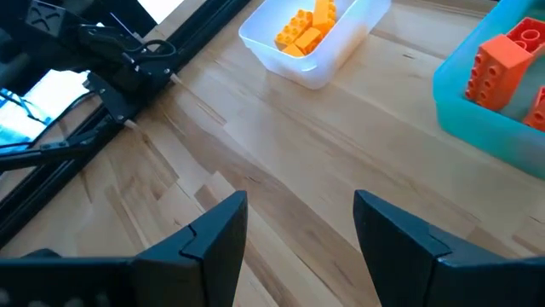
Must the orange-red block at column 502, row 59 go left or right to be in the horizontal centre of the picture?

left

If the goal is to move the gripper toward the teal bin at column 492, row 130, is the correct sideways direction left or right?

right

Starting from the teal bin at column 492, row 130, which way in the image do you go to reach the orange-red block at column 502, row 59: up or down?

up

